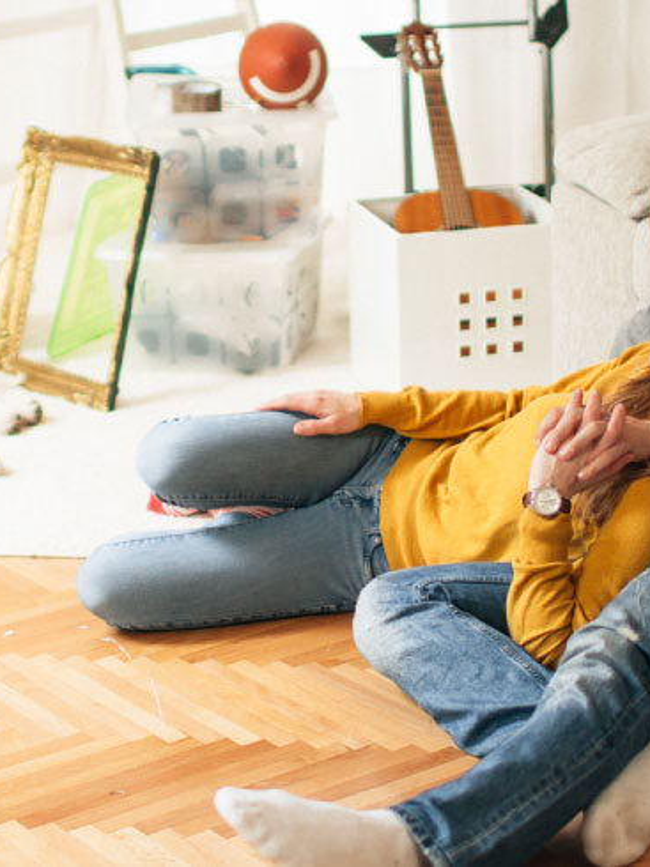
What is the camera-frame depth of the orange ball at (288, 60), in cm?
354.1
